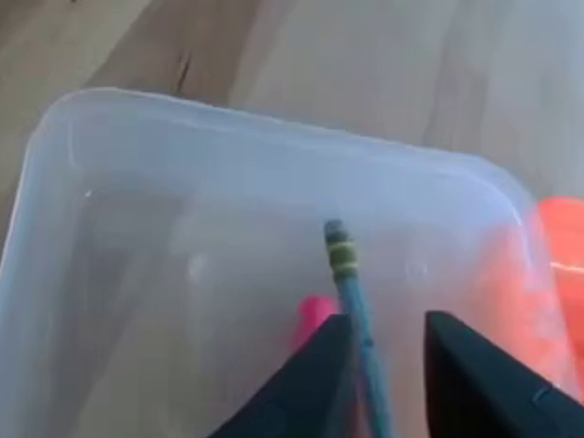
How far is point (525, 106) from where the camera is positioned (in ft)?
0.836

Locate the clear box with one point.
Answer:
(95, 270)

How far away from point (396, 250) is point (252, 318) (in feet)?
0.183

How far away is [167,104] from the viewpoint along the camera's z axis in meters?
0.147

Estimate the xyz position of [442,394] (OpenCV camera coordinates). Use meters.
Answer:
(0.021, 0.025, 0.083)

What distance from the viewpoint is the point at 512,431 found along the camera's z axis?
61 millimetres

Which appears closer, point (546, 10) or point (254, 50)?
point (254, 50)

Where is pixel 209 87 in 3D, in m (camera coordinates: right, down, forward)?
(-0.027, -0.043, 0.199)

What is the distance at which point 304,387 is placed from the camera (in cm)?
7.4

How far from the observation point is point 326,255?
183mm

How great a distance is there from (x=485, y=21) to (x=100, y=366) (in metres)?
0.226

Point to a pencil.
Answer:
(361,335)

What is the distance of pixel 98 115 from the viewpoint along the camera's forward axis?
142 millimetres

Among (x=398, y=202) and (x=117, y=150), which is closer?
(x=117, y=150)

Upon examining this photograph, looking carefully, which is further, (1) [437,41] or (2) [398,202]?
(1) [437,41]

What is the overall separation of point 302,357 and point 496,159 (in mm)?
172

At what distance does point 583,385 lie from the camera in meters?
0.189

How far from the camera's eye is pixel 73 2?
196 mm

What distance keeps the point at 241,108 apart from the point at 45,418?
0.110m
